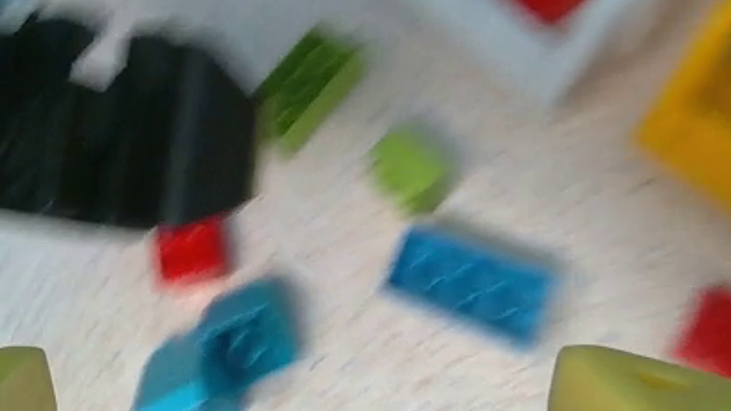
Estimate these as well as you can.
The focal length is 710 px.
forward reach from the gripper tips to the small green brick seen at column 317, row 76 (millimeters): 261
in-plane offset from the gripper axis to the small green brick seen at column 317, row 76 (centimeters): right by 1; down by 7
